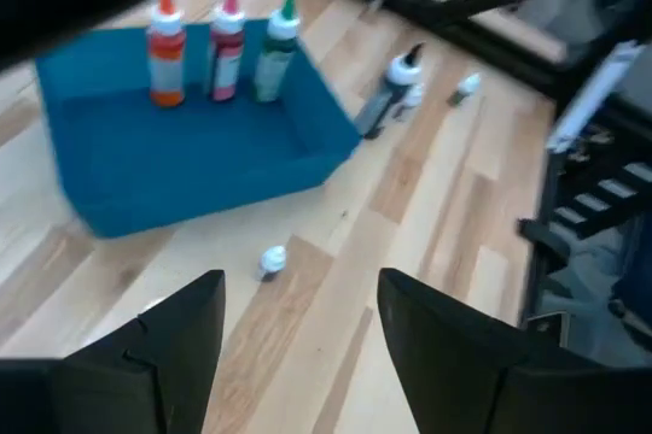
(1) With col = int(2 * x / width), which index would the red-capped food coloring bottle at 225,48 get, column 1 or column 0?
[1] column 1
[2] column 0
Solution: [2]
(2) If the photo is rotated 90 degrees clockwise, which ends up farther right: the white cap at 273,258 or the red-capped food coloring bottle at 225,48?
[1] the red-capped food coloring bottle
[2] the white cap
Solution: [1]
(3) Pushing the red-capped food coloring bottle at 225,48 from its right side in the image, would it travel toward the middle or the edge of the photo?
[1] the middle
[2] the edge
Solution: [2]
